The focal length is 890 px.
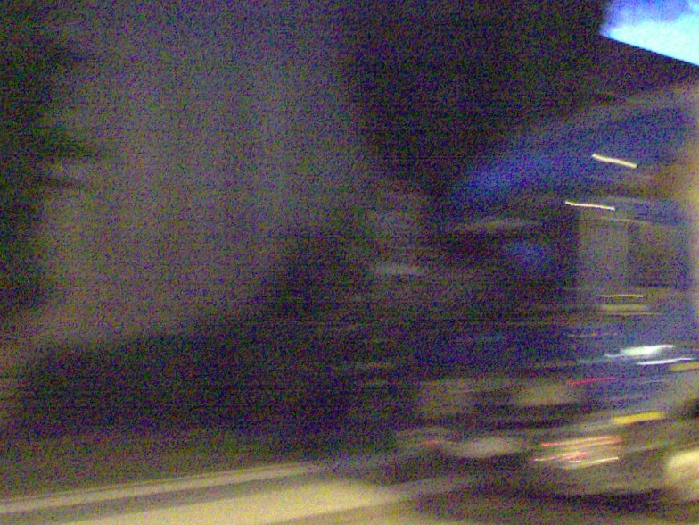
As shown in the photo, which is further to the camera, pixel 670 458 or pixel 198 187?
pixel 198 187

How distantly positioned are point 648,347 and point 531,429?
1094 mm

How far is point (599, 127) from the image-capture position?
25.1 ft

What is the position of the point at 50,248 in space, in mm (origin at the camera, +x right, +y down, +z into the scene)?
(-4457, -179, 13631)

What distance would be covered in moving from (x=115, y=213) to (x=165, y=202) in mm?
882

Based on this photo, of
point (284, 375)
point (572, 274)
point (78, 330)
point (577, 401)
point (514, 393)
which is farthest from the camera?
point (78, 330)

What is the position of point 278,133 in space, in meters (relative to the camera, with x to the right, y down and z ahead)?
(-1.25, -2.20, 16.10)

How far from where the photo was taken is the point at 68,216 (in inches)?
545

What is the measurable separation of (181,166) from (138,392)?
13.2 feet

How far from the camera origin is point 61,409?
1249cm

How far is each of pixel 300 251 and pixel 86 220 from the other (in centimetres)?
329

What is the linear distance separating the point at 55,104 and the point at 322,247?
5284 mm

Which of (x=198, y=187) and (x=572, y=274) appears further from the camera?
(x=198, y=187)

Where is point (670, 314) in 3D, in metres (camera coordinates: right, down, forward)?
(2.59, 0.40, 6.95)

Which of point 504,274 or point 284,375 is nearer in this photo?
point 504,274

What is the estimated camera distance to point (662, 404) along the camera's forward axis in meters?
6.74

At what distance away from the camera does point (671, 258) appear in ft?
24.4

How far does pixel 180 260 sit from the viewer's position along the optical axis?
14874mm

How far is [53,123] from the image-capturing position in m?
13.6

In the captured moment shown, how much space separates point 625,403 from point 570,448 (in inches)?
21.3

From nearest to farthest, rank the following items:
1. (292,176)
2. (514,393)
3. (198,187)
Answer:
(514,393), (198,187), (292,176)

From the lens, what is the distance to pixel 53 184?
12.3m

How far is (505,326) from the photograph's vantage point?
23.2 feet
